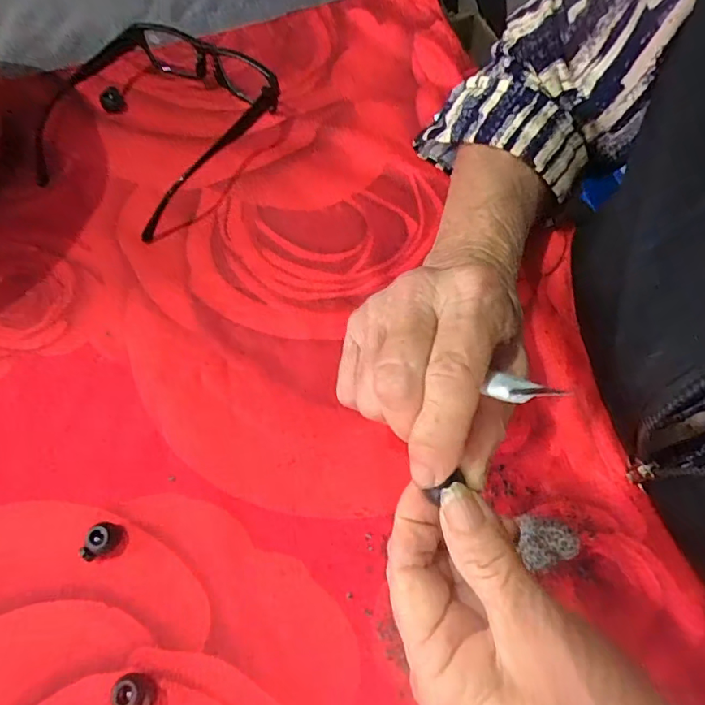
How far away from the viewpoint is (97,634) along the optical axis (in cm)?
24.6

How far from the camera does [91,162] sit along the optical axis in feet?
1.199

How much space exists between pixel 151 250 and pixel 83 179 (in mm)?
86

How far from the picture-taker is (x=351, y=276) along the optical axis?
1.045ft

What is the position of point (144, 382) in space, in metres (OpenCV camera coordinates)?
(-0.121, 0.017, 0.296)

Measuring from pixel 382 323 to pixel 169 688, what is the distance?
197 mm

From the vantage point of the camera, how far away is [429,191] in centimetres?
34.1

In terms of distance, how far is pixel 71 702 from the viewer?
0.236 m

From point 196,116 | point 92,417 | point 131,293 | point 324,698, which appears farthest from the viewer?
point 196,116

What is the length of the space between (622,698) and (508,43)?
1.076 feet

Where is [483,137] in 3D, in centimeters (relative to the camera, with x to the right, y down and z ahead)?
(7.5, -12.3, 29.1)

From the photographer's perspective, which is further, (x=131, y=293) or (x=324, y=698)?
(x=131, y=293)

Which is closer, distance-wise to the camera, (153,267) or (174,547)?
(174,547)

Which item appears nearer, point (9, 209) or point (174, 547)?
point (174, 547)

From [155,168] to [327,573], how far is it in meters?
0.293

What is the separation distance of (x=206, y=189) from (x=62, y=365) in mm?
147

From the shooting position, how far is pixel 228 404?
288 mm

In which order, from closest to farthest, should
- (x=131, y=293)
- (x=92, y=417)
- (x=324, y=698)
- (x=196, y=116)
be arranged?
1. (x=324, y=698)
2. (x=92, y=417)
3. (x=131, y=293)
4. (x=196, y=116)

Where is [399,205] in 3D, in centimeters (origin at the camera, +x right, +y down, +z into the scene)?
(3.1, -9.8, 33.9)

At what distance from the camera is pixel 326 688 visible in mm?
236

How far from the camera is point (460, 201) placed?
285 millimetres

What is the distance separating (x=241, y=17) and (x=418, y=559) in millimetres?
458

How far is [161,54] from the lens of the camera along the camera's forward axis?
15.86 inches
